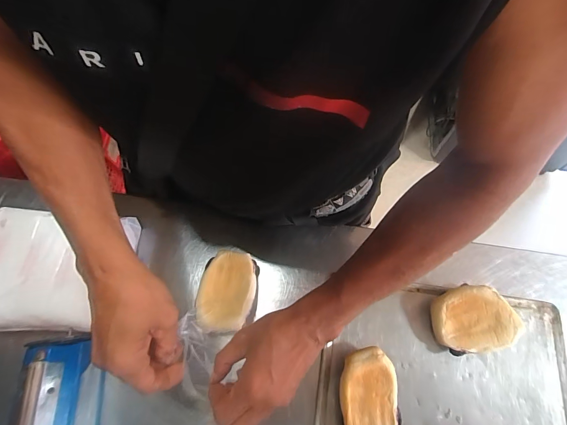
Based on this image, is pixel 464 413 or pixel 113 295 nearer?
pixel 113 295

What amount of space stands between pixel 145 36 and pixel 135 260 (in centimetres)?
19.6

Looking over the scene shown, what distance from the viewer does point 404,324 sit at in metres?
0.454

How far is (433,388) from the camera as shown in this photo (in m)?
0.424

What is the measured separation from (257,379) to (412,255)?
184mm

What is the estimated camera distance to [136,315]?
0.302 m

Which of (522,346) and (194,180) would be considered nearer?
(194,180)

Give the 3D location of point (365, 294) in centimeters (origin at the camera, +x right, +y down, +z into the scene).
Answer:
(8.3, 8.1, 32.2)

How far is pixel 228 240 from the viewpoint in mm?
509

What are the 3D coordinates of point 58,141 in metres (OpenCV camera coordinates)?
(-0.191, -0.061, 0.294)

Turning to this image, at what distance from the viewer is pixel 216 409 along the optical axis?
319mm

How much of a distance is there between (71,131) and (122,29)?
14.7 cm

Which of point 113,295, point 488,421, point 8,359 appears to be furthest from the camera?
point 8,359

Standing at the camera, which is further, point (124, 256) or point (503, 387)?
point (503, 387)

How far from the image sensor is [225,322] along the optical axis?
430 mm

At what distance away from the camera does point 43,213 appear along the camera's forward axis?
0.474 metres

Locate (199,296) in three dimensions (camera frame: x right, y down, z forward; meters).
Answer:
(-0.109, 0.111, 0.448)

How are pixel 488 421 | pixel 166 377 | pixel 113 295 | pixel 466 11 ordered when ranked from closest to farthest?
pixel 466 11 < pixel 113 295 < pixel 166 377 < pixel 488 421

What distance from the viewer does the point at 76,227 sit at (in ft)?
0.993

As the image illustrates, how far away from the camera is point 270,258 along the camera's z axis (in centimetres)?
49.8

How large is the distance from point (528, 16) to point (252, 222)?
1.359ft

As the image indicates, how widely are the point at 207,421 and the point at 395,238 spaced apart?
12.97 inches
